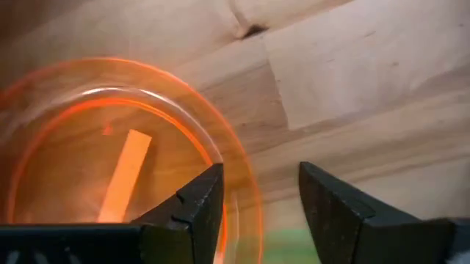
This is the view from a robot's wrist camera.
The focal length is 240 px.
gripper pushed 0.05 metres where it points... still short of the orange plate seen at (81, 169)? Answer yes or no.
no
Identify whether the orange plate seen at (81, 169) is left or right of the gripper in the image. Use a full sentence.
In the photo, the orange plate seen at (81, 169) is found to the left of the gripper.
